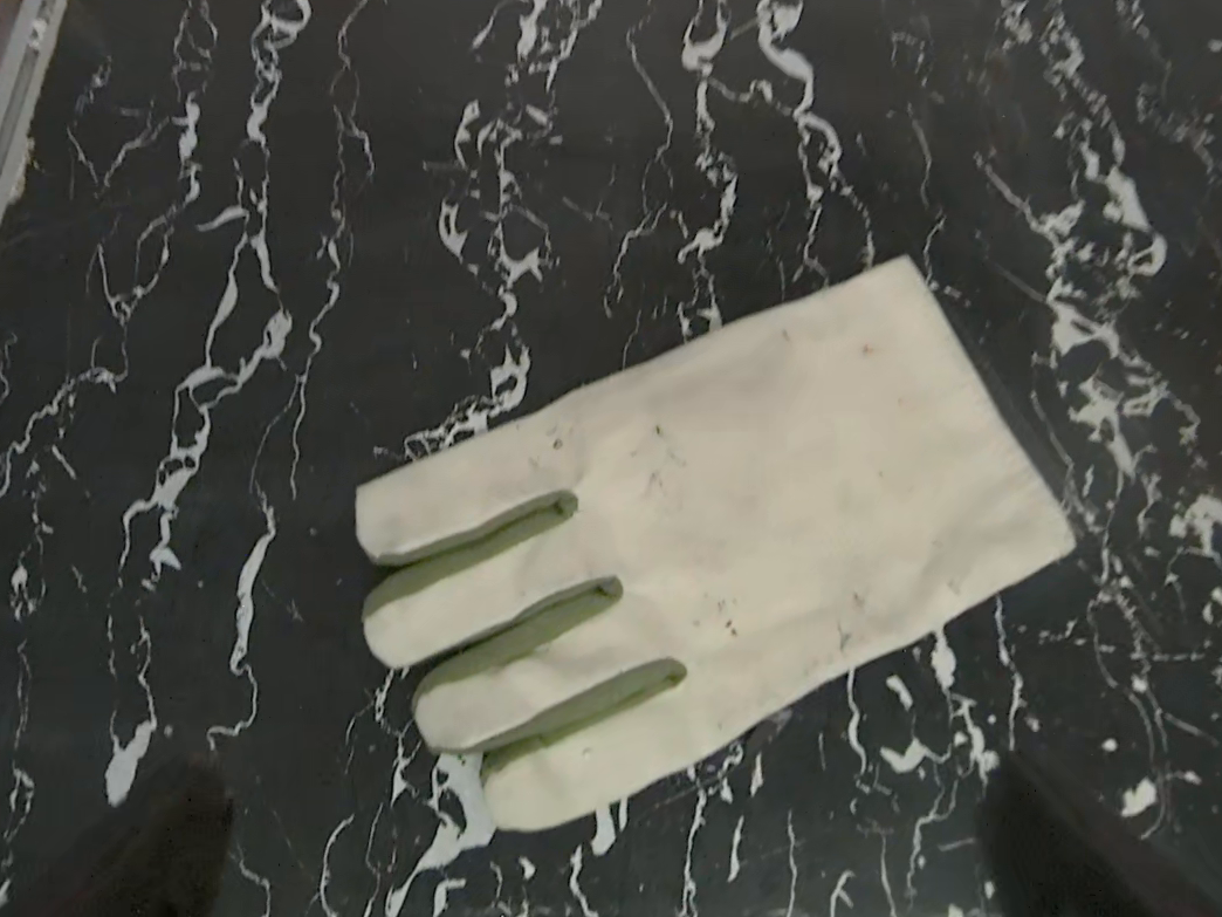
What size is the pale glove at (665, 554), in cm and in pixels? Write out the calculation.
Actual span ~ 24.2 cm
Edge pixels: (426, 676), (987, 391)
Span in pixels = sqrt((987 - 426)**2 + (676 - 391)**2) = 629 px
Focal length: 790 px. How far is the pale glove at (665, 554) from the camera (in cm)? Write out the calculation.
Depth = focal length * actual span / span in pixels = 790 * 24.2 / 629 = 30.4 cm
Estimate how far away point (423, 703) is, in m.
0.27
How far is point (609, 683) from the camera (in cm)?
28.0
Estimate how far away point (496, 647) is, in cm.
28.7
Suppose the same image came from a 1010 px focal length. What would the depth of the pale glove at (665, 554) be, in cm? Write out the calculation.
Depth = focal length * actual span / span in pixels = 1010 * 24.2 / 629 = 38.9 cm
